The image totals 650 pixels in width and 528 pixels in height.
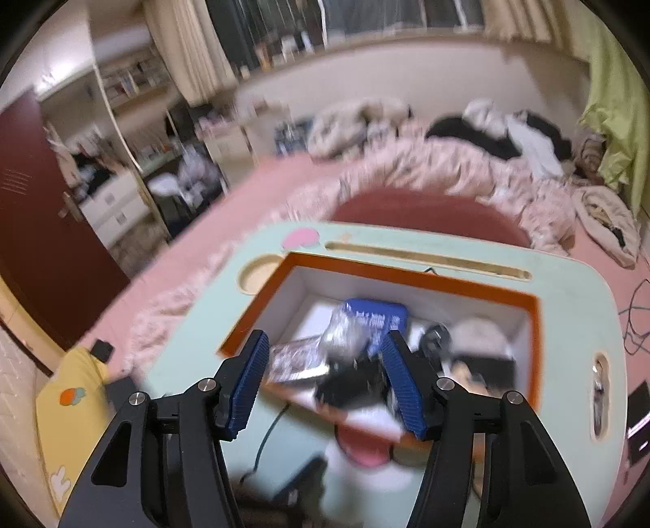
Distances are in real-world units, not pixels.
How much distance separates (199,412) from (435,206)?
2.036 feet

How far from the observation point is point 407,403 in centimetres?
8.0

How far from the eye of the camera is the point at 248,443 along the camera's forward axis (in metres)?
0.245

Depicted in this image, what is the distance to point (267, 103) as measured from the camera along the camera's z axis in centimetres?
131.4

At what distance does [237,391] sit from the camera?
0.077 m

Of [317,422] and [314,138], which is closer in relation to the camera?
[317,422]

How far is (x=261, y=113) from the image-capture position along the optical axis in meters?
1.378

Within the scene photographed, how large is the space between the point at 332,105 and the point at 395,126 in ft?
1.268

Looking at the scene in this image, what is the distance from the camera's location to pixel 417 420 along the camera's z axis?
6.9 centimetres

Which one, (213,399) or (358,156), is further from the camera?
(358,156)

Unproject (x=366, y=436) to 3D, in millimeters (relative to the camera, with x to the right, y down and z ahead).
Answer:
(47, 175, 230)

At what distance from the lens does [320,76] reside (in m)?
1.074

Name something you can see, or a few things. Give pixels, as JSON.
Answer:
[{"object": "box", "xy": [260, 313]}]

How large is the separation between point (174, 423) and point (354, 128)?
127.8cm

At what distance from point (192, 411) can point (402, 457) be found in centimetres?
24.9

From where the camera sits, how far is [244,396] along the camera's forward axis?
0.079 m

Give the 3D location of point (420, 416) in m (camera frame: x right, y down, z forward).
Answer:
(0.032, 0.046, 0.068)

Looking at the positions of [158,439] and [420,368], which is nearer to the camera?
[158,439]
